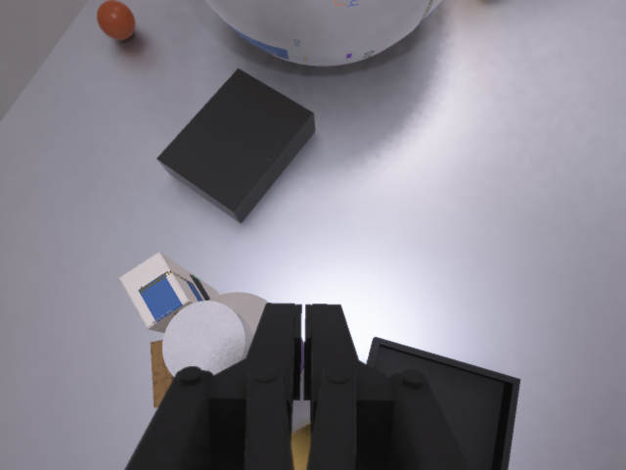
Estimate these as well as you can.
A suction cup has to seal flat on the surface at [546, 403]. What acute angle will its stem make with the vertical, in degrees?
0°
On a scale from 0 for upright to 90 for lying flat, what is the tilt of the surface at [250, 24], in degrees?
12°
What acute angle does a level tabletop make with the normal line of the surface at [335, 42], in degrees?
15°
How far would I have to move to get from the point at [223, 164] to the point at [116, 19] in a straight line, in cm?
18 cm
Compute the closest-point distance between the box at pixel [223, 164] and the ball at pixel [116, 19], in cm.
12 cm
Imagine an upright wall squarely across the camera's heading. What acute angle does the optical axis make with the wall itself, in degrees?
18°
